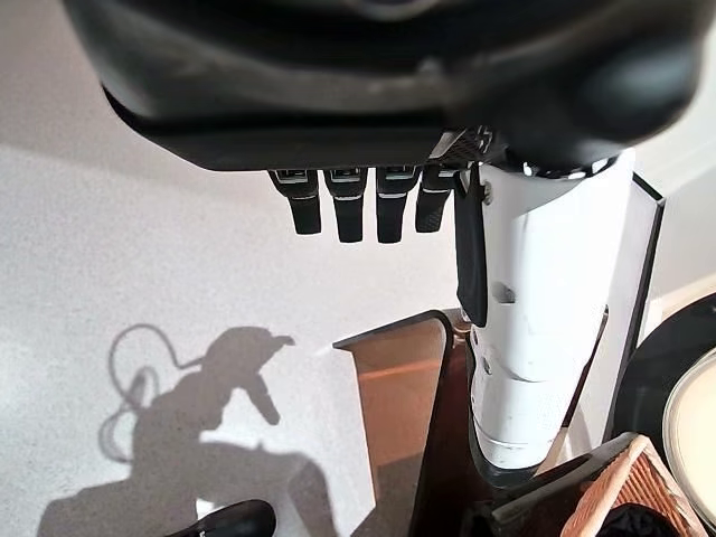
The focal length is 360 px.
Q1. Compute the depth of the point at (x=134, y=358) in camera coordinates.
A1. Approx. 53.6 centimetres

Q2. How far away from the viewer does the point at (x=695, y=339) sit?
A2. Approx. 51.1 centimetres

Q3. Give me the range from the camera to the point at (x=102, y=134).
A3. Approx. 66.9 centimetres

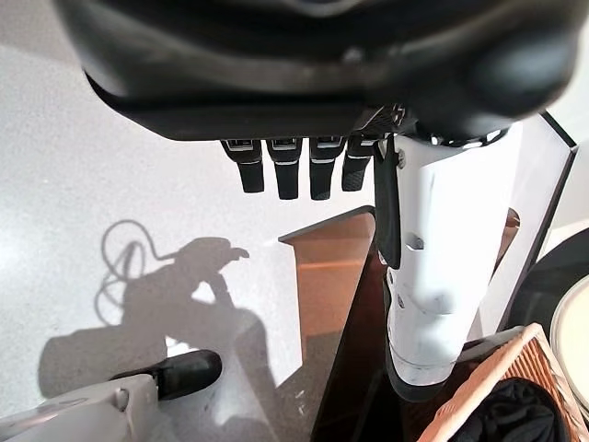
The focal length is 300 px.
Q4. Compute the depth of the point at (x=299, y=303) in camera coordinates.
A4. Approx. 62.5 centimetres

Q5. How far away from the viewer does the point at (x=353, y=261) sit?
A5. Approx. 71.2 centimetres

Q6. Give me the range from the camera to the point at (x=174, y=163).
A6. Approx. 61.7 centimetres

